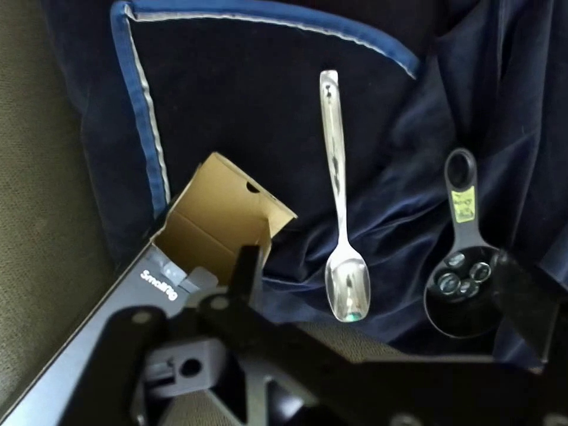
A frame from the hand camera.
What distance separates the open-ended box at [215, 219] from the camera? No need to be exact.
37 cm
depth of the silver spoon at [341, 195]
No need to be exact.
35 cm
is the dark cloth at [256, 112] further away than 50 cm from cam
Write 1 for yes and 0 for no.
0
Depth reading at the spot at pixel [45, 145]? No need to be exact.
45 cm
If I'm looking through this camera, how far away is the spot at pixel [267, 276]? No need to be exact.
38 cm
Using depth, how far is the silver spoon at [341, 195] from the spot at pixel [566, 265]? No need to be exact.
18 cm
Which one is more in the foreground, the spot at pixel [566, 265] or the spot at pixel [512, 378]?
the spot at pixel [512, 378]
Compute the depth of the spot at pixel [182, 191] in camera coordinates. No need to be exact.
34 cm
